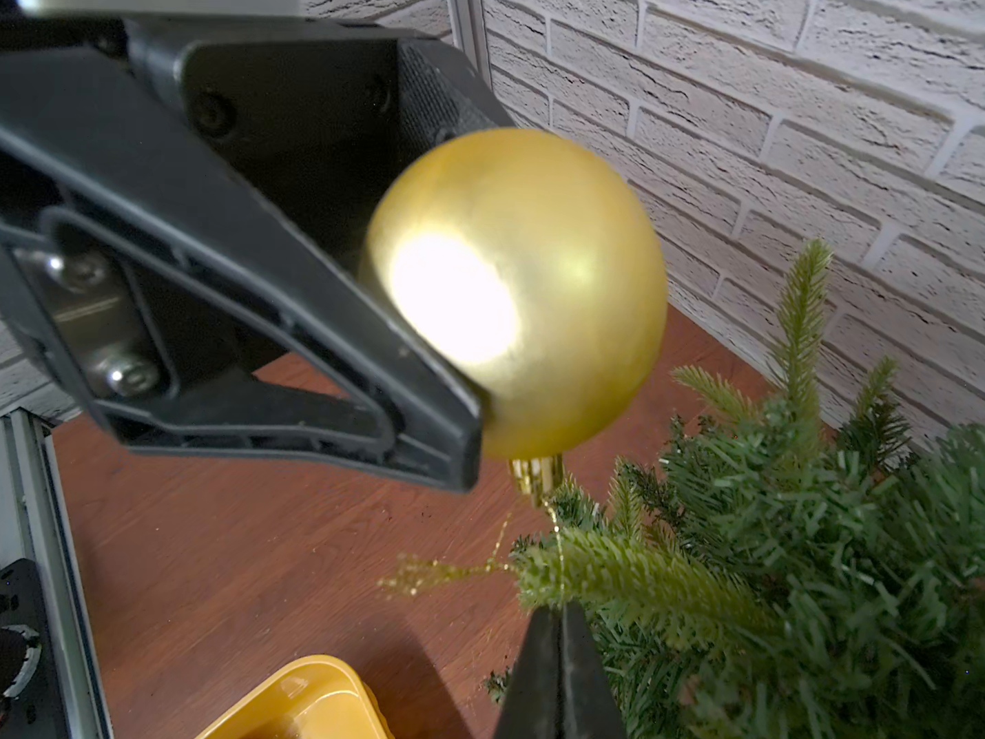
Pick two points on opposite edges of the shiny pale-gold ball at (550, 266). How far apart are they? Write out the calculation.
True size ≈ 4.3 cm
Edges: (432, 344), (642, 207)
Size in pixels = sqrt((642 - 432)^2 + (344 - 207)^2) = 251 px
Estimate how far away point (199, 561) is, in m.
0.475
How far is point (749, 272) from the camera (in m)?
0.533
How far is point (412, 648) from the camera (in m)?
0.425
